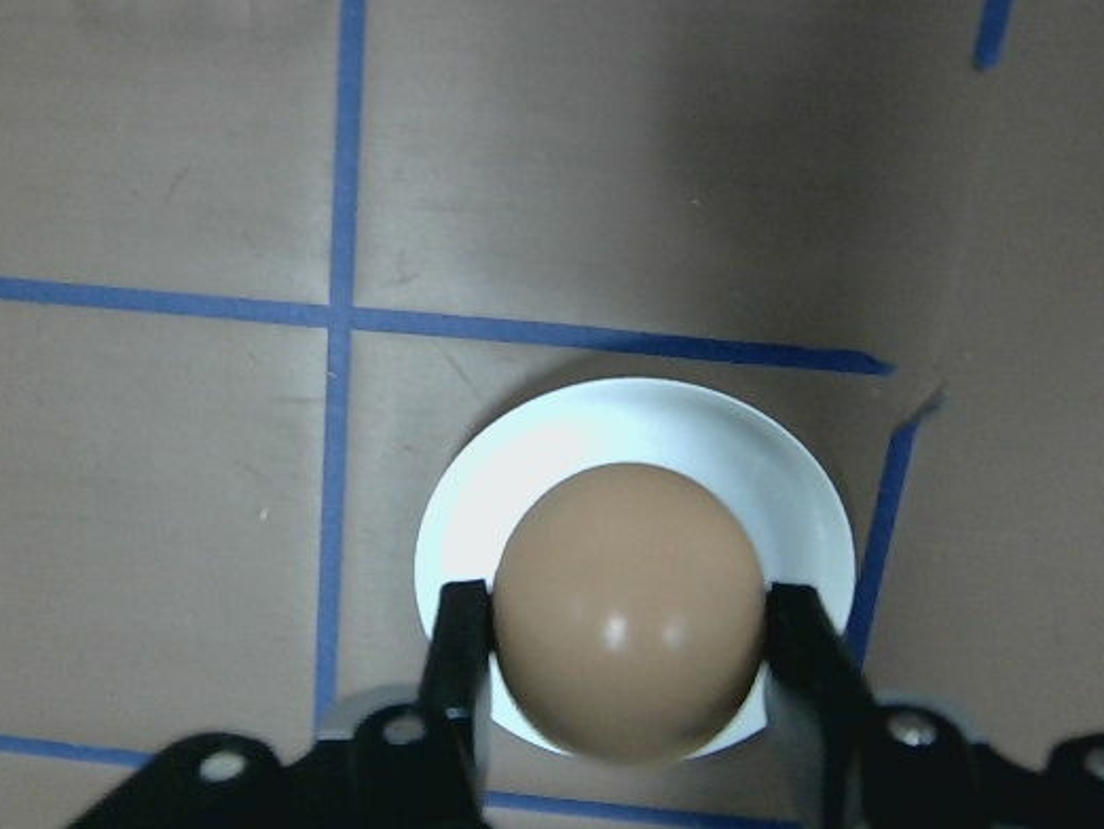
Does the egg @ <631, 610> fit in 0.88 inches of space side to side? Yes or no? No
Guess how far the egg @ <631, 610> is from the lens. 13.5 centimetres
